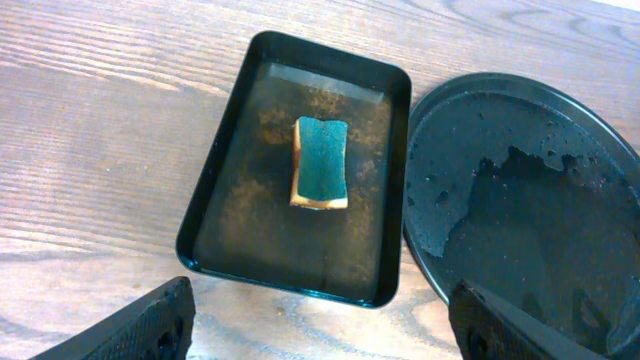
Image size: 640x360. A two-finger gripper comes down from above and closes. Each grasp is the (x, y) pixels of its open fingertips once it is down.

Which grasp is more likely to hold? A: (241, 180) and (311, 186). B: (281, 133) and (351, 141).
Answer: B

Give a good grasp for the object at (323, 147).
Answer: [[283, 166], [348, 171]]

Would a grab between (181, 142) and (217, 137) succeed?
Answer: No

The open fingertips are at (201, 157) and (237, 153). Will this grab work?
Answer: Yes

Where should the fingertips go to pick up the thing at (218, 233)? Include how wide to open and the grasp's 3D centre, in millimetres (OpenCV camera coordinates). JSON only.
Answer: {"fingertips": [[208, 126], [249, 133]], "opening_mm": 42, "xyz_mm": [-97, -52, 336]}

